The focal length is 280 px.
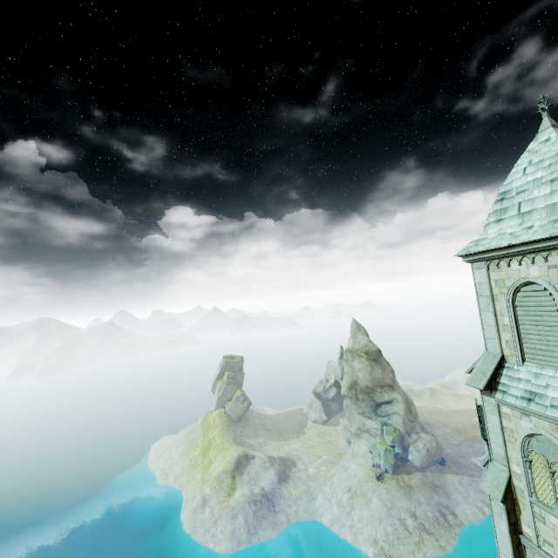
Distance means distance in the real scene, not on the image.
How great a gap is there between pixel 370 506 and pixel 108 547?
182ft

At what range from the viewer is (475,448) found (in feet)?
206

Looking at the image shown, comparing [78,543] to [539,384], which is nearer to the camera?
[539,384]

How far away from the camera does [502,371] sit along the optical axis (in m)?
12.7

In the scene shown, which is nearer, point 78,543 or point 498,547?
point 498,547

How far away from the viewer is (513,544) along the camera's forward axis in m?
12.1

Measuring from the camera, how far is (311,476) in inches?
2377

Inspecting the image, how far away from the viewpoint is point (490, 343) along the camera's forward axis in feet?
43.9

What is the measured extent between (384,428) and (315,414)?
25.5 metres

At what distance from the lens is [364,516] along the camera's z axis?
156ft

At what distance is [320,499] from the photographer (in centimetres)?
5416

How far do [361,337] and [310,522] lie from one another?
1497 inches

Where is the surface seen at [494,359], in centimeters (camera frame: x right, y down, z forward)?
(1002, 374, 1295)

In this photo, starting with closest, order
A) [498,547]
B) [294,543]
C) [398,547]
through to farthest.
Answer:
[498,547], [398,547], [294,543]

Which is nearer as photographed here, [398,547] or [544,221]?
[544,221]

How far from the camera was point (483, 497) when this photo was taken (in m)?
51.4

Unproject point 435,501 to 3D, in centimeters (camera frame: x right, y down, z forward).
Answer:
(2750, 3915, 4903)

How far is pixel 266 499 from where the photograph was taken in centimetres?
5444

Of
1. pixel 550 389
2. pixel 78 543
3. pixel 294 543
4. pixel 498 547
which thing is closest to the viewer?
pixel 550 389

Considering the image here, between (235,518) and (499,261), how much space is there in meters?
61.4

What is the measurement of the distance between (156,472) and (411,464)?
62.8 metres

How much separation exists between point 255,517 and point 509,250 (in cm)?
6142

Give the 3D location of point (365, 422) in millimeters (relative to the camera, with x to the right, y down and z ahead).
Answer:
(19152, 31663, 61594)
